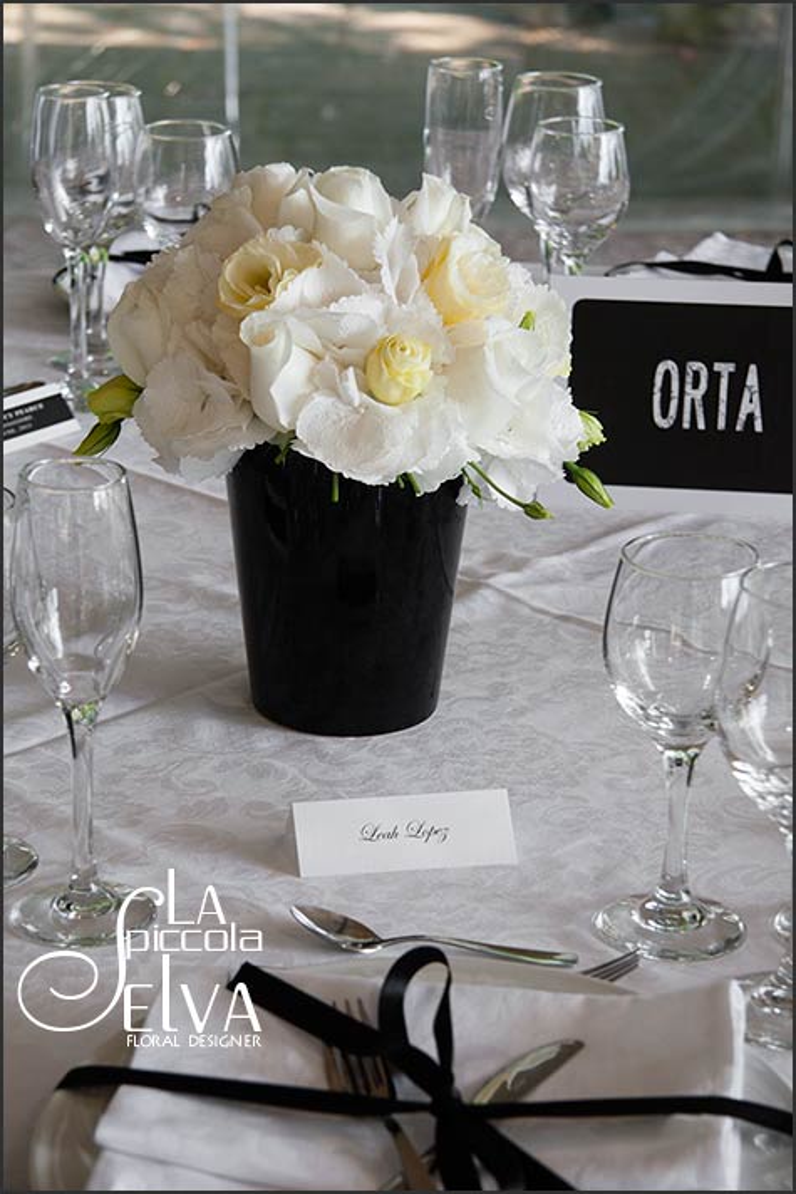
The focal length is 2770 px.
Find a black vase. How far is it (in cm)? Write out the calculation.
Location: (342, 592)
Edges: (305, 458), (379, 733)
Apparent span = sqrt((379 - 305)^2 + (733 - 458)^2) = 285 px
Real span: about 13.8 cm
Distance = focal length * real span / apparent span = 2770 * 13.8 / 285 = 134.1 cm
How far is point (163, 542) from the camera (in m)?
1.617
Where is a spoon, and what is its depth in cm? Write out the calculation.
Location: (374, 941)
Edges: (290, 911), (575, 961)
Apparent span = sqrt((575 - 290)^2 + (961 - 911)^2) = 289 px
Real span: about 12.4 cm
Distance = focal length * real span / apparent span = 2770 * 12.4 / 289 = 118.9 cm
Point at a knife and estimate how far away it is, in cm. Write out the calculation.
Location: (511, 1084)
Edges: (379, 1188), (575, 1040)
Apparent span = sqrt((575 - 379)^2 + (1188 - 1040)^2) = 246 px
Real span: about 9.3 cm
Distance = focal length * real span / apparent span = 2770 * 9.3 / 246 = 104.7 cm
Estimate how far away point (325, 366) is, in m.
1.227
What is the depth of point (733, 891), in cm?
124.3
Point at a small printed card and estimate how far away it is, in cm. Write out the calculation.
Location: (404, 832)
Edges: (295, 839), (513, 829)
Apparent span = sqrt((513 - 295)^2 + (839 - 829)^2) = 218 px
Real span: about 9.9 cm
Distance = focal length * real span / apparent span = 2770 * 9.9 / 218 = 125.8 cm
